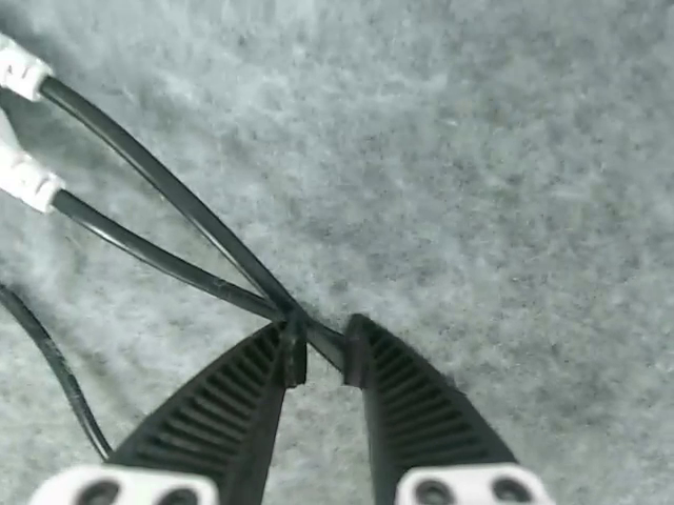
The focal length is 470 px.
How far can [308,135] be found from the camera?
12.7 cm

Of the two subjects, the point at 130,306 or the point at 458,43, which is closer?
the point at 458,43

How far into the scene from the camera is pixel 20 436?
0.513 feet

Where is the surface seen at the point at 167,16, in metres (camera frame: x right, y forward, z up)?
(-0.044, 0.118, 0.058)

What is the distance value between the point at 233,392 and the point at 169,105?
0.08 meters

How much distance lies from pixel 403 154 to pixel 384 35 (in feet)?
0.10

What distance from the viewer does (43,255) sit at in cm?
13.6

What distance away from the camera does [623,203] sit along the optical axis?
0.13m

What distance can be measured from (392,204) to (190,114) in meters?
0.06

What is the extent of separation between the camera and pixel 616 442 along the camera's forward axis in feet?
0.52

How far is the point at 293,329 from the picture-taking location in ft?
0.39

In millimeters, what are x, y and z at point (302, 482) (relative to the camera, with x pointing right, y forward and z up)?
(-15, 163, -79)

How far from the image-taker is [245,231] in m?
0.14

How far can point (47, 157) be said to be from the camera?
0.13 m

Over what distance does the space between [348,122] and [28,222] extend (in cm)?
9.3

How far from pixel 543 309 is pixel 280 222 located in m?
0.08

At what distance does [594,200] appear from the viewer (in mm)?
133

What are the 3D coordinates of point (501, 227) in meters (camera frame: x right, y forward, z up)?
(0.044, 0.135, 0.007)

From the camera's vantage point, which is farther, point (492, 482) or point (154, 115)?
point (154, 115)

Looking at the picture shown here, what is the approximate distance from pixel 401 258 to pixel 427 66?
0.171 feet

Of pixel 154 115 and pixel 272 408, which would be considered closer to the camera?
pixel 272 408

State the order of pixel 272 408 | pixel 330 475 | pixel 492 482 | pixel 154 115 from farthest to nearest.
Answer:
1. pixel 330 475
2. pixel 154 115
3. pixel 272 408
4. pixel 492 482

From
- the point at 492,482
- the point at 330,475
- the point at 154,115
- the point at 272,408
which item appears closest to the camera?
the point at 492,482
